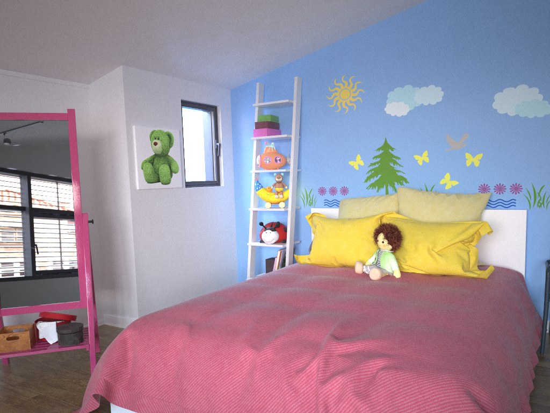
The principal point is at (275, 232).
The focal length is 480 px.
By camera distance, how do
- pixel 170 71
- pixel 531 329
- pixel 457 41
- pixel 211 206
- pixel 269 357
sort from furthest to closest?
pixel 211 206 → pixel 170 71 → pixel 457 41 → pixel 531 329 → pixel 269 357

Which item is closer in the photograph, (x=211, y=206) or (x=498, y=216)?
(x=498, y=216)

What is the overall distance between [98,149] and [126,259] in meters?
0.82

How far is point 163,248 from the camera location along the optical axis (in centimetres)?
359

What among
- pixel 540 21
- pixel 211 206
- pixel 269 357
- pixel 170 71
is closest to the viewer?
pixel 269 357

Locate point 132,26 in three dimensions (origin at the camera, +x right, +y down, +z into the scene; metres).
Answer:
(-0.81, -1.18, 2.72)

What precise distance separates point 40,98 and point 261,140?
167 cm

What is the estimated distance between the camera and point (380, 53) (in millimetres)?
3494

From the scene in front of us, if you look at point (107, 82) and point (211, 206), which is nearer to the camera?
point (107, 82)

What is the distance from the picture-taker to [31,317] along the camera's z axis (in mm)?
3104

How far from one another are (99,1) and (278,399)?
6.90ft

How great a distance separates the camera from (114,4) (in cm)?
246

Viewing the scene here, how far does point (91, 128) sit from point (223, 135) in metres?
1.14

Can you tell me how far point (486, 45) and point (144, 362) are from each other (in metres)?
2.86

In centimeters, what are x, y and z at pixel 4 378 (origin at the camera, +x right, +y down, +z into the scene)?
(-151, 81, 264)

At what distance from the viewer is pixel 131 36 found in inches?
112

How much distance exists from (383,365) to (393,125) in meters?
2.34

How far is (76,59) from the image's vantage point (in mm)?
2976

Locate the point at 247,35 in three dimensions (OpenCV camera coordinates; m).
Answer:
(-0.19, -1.32, 3.19)

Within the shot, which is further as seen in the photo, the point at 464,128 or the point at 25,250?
the point at 464,128

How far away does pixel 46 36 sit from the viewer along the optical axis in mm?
2623

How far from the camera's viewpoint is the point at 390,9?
3.30 m

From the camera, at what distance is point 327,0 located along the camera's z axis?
9.70ft
